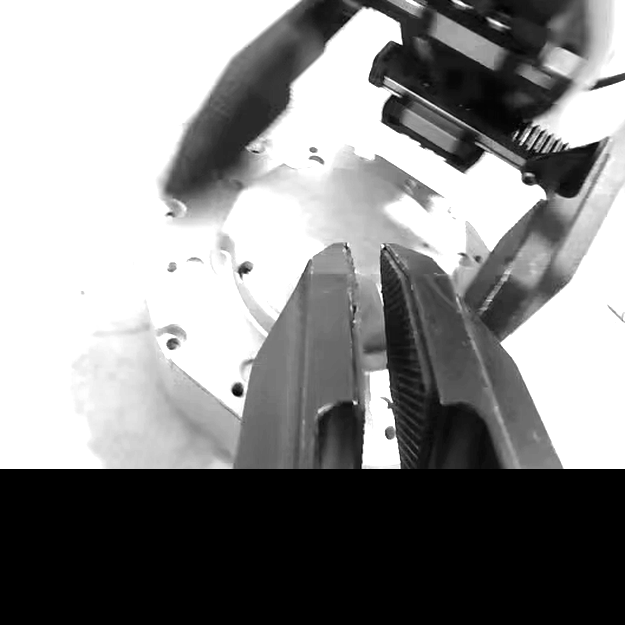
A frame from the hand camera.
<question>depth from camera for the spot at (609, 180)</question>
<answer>10.9 centimeters.</answer>
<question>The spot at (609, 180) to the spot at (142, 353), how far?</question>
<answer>12.8 centimeters.</answer>
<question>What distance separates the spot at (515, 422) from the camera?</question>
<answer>5.8 centimeters.</answer>
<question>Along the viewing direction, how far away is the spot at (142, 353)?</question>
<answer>13.0 centimeters.</answer>
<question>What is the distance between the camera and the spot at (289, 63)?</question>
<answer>13.2 centimeters.</answer>
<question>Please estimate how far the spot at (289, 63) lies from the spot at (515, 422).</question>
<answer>10.9 centimeters.</answer>
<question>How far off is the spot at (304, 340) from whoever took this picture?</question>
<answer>6.5 centimeters.</answer>
